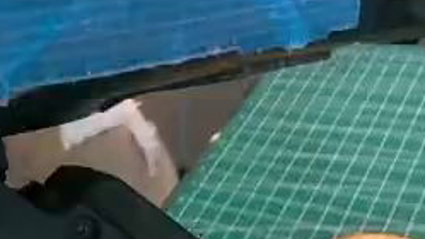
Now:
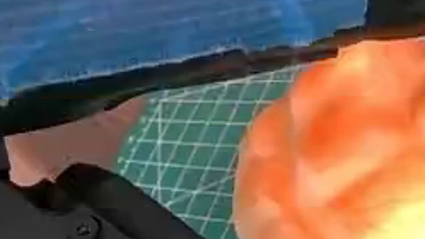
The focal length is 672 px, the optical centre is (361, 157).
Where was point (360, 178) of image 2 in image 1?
out of view
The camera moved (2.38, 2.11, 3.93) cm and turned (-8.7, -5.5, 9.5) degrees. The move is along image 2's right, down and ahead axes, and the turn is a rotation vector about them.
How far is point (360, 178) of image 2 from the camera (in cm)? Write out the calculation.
Same point in image 1: out of view, so can't triangulate
Depth by eye ~ 15.0 cm
